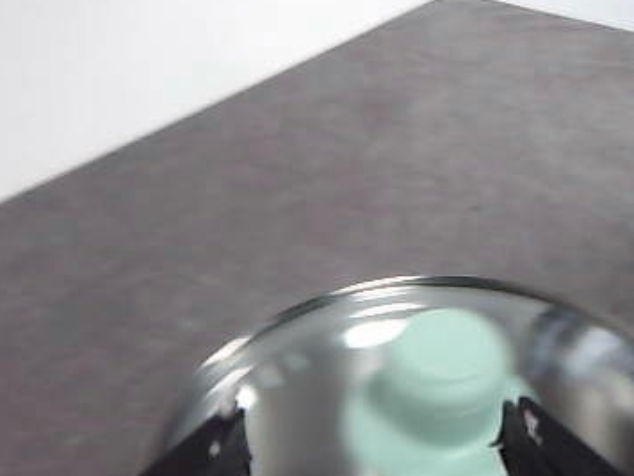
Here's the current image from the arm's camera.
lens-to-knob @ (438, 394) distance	19 cm
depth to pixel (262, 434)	26 cm
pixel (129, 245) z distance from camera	57 cm
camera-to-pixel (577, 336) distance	26 cm
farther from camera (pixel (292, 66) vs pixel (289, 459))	pixel (292, 66)
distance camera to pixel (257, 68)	78 cm
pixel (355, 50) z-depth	83 cm
